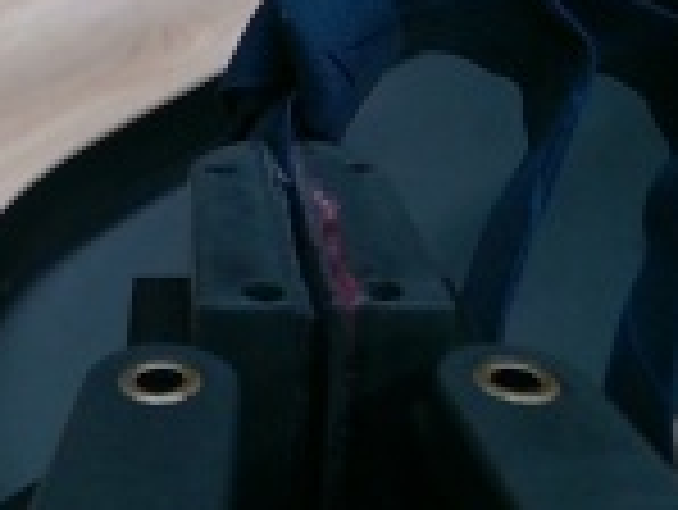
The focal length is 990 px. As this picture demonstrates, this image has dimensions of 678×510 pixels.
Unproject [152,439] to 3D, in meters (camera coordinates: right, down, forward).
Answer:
(-0.012, 0.012, 0.065)

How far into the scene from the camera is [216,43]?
0.351 metres

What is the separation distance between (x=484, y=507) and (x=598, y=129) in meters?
0.295

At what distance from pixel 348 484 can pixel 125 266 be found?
213mm

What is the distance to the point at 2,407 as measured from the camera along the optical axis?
25.7 cm

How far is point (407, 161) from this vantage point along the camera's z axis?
1.070ft

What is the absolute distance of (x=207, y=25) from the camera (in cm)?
35.5

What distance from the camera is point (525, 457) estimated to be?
0.221 feet

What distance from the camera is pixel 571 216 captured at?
0.323 metres

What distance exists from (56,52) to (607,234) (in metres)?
0.193

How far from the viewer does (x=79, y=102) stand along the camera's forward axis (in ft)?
1.069

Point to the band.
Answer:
(584, 79)

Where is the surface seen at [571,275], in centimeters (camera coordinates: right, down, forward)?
(6.7, 0.5, 31.1)

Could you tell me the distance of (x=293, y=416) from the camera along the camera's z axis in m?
0.082

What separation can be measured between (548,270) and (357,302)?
237mm

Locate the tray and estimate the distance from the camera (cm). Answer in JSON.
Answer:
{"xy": [2, 307], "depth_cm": 27.2}
